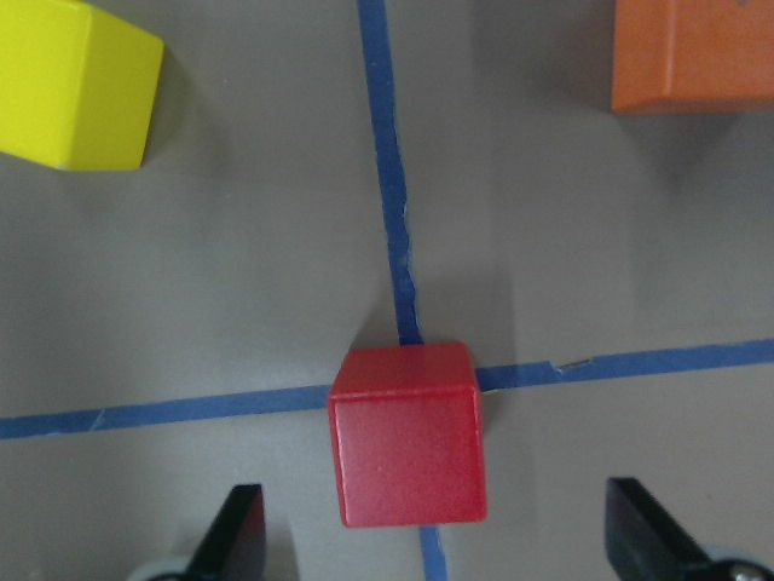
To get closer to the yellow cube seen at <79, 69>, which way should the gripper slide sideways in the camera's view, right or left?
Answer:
Left.
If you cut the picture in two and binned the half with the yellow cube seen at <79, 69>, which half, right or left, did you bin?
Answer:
Left.
